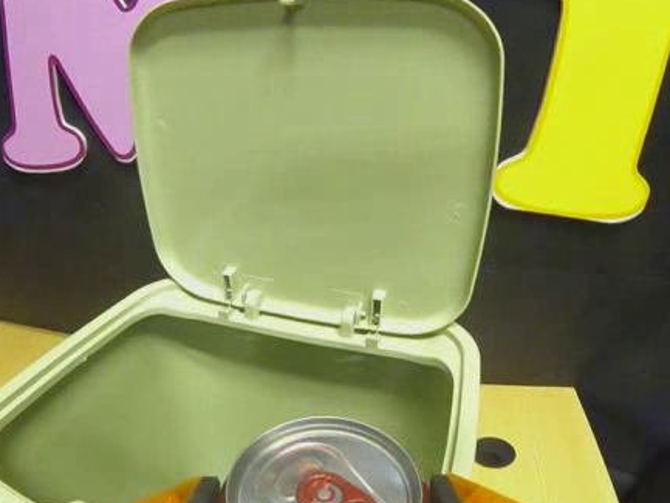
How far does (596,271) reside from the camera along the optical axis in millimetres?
463

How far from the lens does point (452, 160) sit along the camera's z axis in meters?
0.217

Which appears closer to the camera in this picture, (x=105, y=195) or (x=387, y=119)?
(x=387, y=119)

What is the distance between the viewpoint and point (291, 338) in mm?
277

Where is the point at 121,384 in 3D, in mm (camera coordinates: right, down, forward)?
(-131, 91, 274)

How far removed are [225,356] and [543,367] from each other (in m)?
0.421

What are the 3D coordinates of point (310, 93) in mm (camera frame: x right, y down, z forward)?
(-11, -84, 221)

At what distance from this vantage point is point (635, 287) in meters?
0.467

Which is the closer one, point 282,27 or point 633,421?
point 282,27

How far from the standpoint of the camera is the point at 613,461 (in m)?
0.631

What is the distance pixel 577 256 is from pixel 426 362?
0.287m

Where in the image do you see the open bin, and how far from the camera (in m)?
(62, 409), 0.218 m

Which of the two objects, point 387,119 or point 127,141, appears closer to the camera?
point 387,119

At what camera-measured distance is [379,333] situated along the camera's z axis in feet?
0.888

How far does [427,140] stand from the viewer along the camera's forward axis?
0.216 m

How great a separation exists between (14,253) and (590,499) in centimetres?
76.3

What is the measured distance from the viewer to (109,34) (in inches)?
14.80

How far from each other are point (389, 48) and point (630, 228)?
359 millimetres
